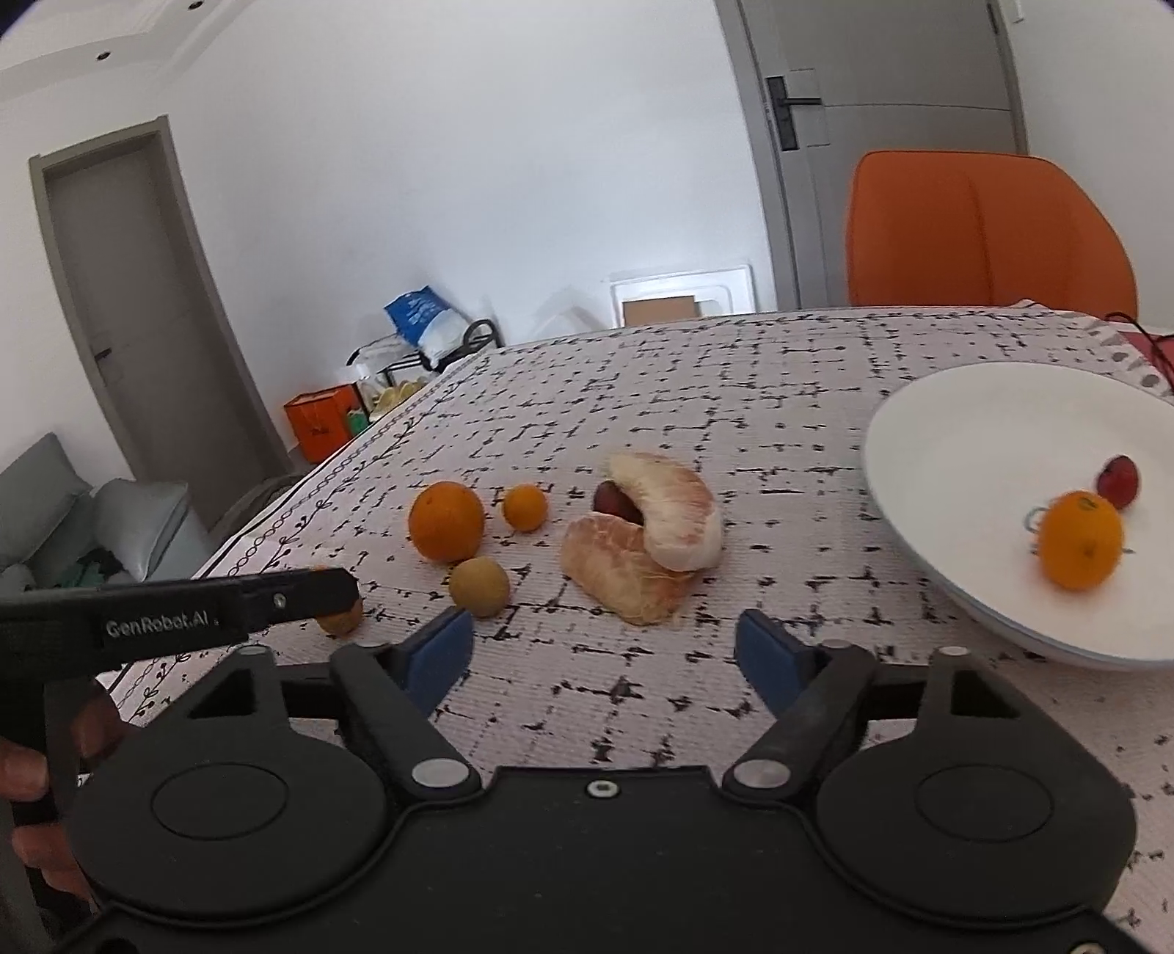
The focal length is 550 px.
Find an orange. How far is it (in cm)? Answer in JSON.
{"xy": [446, 521], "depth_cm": 26.3}
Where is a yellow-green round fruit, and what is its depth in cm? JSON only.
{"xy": [478, 584], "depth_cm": 23.0}
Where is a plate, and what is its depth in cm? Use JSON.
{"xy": [968, 455], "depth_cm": 22.4}
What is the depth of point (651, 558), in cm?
21.8
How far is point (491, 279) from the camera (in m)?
1.897
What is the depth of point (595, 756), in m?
0.164
